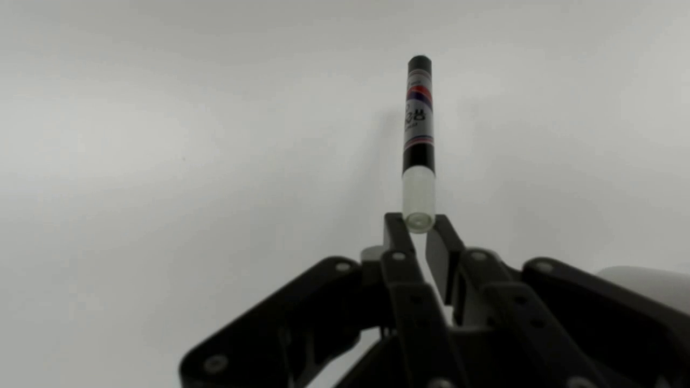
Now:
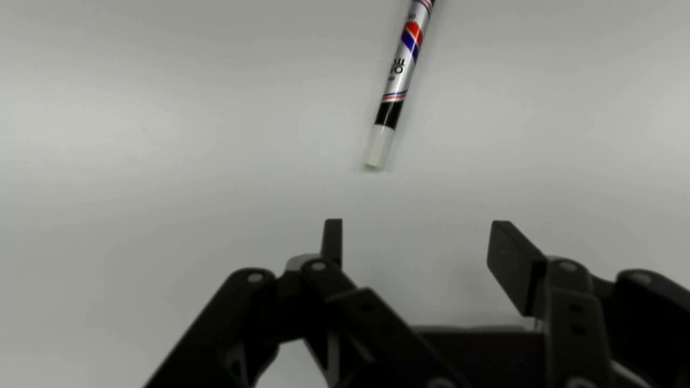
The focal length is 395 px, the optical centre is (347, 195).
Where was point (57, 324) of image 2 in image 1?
[131, 313]
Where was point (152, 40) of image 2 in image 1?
[185, 78]
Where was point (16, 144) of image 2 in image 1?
[85, 172]
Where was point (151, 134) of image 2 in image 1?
[191, 156]
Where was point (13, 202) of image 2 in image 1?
[87, 219]
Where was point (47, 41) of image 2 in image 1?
[101, 86]
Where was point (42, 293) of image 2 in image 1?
[117, 290]
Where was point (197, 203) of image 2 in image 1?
[233, 209]
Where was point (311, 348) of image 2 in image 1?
on the gripper
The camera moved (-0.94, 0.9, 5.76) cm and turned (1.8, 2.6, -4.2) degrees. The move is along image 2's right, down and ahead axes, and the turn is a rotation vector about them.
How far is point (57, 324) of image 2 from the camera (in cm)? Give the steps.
In image 1: (131, 313)
Lens distortion: small
With the camera's turn undone = (131, 313) rotated by (-1.8, -2.6, 4.2) degrees = (96, 313)
Shift in x = 96 - 57 = 39 px
Pixels from centre = 96 - 347 = -251 px
Depth = (focal length * move right - pixels from centre * move ahead) / shift = (395 * (-0.94) - (-251) * 5.76) / 39 = (-371.3 - (-1445.76)) / 39 = 1074.46 / 39 = 27.6 cm
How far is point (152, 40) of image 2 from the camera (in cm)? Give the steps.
In image 1: (185, 78)
Lens distortion: small
With the camera's turn undone = (185, 78) rotated by (-1.8, -2.6, 4.2) degrees = (174, 77)
Shift in y = 77 - 40 = 37 px
Pixels from centre = 77 - 195 = -118 px
Depth = (focal length * move down - pixels from centre * move ahead) / shift = (395 * 0.9 - (-118) * 5.76) / 37 = (355.5 - (-679.68)) / 37 = 1035.18 / 37 = 28.0 cm
